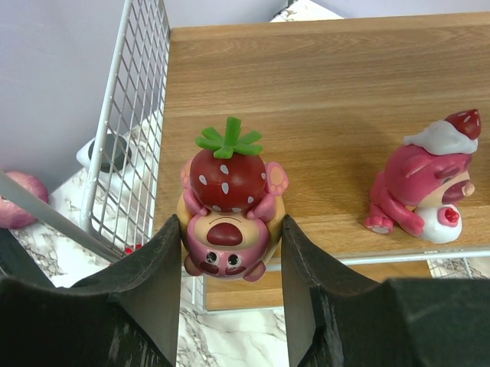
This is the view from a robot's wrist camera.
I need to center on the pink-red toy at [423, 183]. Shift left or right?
Right

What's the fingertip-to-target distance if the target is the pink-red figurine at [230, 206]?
3.3 centimetres

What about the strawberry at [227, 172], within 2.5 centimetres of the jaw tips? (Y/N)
N

